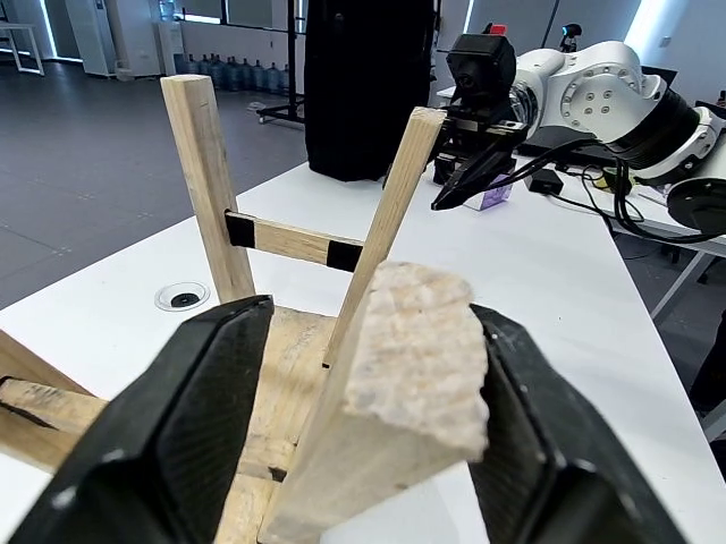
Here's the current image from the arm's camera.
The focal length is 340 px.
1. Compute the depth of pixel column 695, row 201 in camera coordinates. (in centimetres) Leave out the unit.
28.9
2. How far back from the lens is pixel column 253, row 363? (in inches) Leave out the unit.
3.4
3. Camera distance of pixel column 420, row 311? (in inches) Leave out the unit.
2.9
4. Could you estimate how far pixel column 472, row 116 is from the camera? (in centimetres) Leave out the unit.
26.6
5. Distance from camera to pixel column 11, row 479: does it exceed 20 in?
nope
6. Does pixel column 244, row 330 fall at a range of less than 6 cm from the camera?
nope
